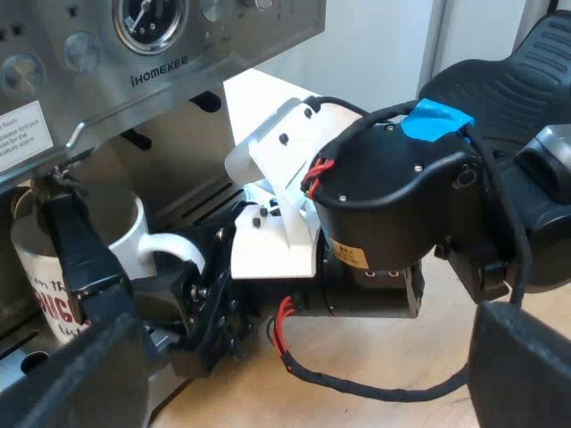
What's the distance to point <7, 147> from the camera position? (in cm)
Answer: Somewhere near 23.8 cm.
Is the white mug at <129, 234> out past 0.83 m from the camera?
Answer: no
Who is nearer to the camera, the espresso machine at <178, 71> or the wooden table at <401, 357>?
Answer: The espresso machine is nearer the lens.
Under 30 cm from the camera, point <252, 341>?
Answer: no
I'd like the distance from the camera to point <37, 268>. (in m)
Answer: Roughly 0.324 m from the viewpoint.
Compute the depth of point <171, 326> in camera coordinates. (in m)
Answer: Close to 0.316 m.
